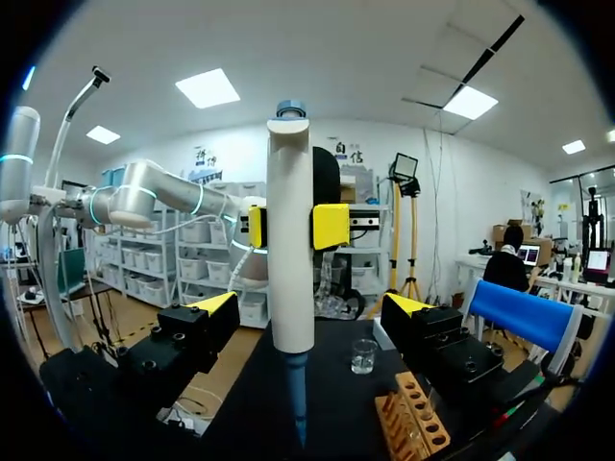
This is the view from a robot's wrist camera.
- Distance between the point at (x=248, y=128) and the pipette at (x=290, y=270) please
Report lengths in m.
- about 2.93 m
- What's the z-distance of the point at (x=248, y=128) from the camera, in m?
- about 2.53 m
- Compute the norm of the vector from the point at (x=209, y=278) to the point at (x=449, y=206). Report lengths in m.
- about 3.22 m
- Estimate the camera's range to the pipette at (x=290, y=270). Report lengths in m.
- about 0.10 m
- Estimate the distance that separates the point at (x=477, y=197) and the point at (x=418, y=218). Report lengths in m.
- about 1.24 m
- How far is the point at (x=419, y=87) from the point at (x=468, y=192), in m?
- about 1.75 m
